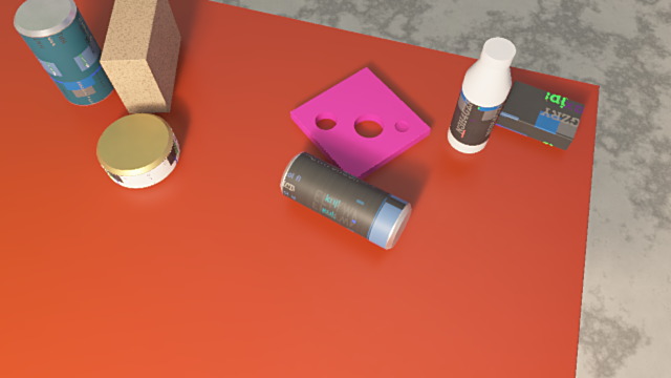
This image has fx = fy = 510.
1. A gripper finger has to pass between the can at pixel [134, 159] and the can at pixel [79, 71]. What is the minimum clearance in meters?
0.064 m.
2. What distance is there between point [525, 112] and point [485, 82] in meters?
0.124 m.
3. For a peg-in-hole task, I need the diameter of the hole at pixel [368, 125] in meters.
0.036 m.
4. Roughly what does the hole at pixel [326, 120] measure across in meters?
0.027 m.
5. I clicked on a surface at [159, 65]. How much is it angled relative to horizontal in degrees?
90 deg.
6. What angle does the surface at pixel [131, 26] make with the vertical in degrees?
90 deg.
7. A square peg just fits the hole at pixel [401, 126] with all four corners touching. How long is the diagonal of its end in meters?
0.017 m.
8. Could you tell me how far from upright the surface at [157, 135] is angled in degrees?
90 deg.
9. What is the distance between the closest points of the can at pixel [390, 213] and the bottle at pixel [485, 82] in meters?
0.110 m.
